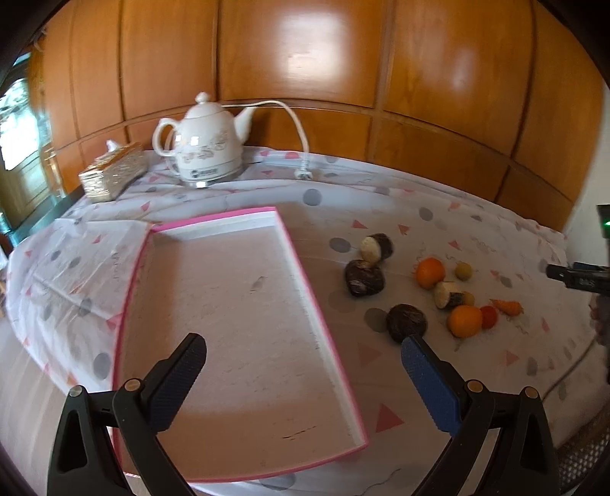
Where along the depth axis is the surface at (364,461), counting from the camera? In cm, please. 12.9 cm
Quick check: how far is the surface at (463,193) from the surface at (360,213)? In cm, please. 33.4 cm
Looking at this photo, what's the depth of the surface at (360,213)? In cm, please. 37.6 cm
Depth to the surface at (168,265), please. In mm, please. 261 mm
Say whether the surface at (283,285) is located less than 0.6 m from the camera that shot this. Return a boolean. True
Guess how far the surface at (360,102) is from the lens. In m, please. 0.407 m
